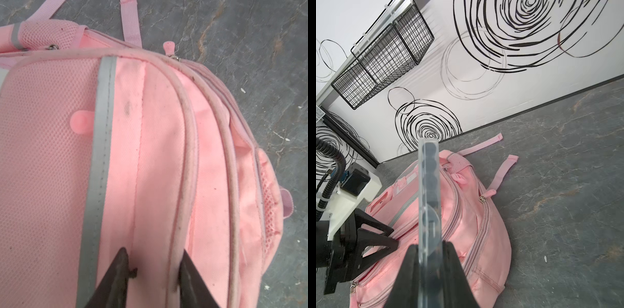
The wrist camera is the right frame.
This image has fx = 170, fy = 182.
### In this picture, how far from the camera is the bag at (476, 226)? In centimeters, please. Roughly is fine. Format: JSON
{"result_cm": 30}

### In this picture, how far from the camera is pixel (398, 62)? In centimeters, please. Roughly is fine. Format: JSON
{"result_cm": 50}

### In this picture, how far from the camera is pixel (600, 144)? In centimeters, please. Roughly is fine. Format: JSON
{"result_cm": 41}

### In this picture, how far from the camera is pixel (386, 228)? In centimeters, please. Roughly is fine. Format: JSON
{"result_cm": 27}

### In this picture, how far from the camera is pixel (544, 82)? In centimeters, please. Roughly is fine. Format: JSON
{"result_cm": 56}

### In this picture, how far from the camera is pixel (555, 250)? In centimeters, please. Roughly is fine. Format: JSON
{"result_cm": 32}

